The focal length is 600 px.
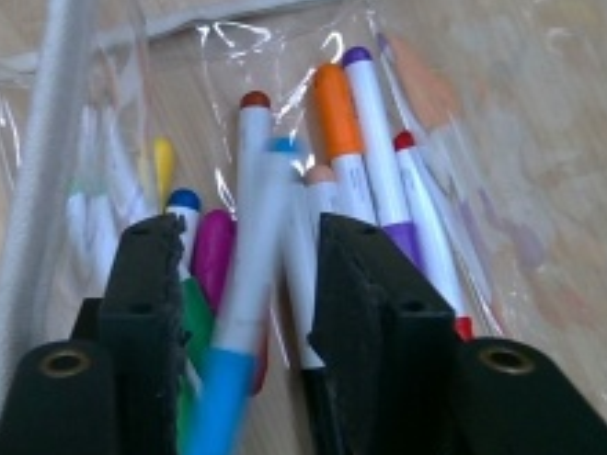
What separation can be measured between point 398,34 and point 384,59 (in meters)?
0.02

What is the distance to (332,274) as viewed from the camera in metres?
0.10

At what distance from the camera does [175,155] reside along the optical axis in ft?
0.89

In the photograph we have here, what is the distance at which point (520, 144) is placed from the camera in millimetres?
326

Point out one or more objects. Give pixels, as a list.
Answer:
- blue-capped marker (241,304)

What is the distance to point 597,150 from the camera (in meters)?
0.34

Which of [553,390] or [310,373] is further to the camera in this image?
[310,373]

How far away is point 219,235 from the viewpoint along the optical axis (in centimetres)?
25.7

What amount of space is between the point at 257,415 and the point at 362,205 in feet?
0.34

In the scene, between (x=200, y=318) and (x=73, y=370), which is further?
(x=200, y=318)

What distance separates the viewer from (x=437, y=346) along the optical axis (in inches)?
3.06

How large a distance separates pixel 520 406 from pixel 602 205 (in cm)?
29.6

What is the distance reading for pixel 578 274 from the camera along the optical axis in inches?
12.60

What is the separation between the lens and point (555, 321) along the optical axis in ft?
1.02

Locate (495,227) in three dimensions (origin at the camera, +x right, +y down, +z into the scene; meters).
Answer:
(0.091, 0.000, 0.312)

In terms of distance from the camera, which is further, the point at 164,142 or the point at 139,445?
the point at 164,142

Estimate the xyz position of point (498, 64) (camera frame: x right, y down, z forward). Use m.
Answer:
(0.099, -0.085, 0.332)

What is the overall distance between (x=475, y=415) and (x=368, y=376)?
0.02m
